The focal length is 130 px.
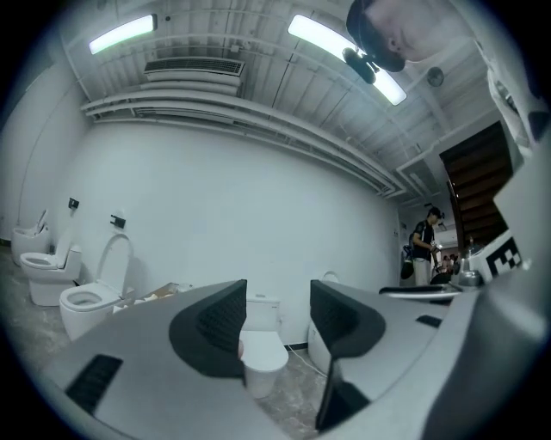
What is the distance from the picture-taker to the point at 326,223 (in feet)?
5.237

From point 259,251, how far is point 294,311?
2.525 ft

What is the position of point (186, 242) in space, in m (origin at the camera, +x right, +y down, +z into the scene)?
(-0.857, 0.221, 1.077)

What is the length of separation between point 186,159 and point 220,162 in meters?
0.412

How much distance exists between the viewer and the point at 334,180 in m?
1.828

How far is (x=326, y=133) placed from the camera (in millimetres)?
1327

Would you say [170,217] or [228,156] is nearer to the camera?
[170,217]

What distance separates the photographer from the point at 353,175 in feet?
6.656

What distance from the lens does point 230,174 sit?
1.357 meters

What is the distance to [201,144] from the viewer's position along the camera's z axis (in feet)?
4.354

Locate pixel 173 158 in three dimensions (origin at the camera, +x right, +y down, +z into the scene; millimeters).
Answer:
(-1195, -707, 1186)

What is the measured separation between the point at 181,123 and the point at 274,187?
1.535 metres

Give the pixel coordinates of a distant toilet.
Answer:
[259, 349]

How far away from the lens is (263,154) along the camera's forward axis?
1547mm

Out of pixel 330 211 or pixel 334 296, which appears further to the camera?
pixel 330 211

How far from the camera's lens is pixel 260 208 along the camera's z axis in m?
1.375

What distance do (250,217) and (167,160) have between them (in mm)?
1200

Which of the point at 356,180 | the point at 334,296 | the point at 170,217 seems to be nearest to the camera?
the point at 334,296
